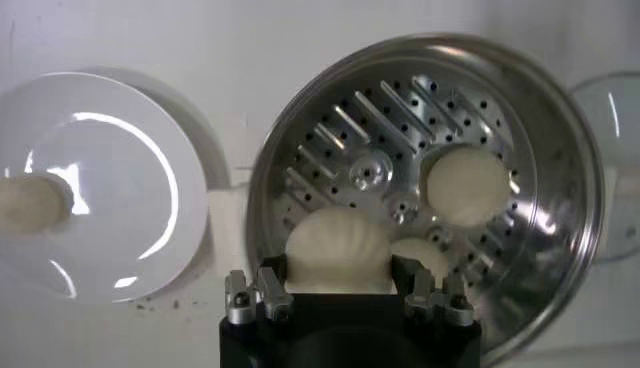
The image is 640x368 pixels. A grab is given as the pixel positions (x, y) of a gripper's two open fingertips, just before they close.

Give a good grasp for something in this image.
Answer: [[439, 225], [486, 144]]

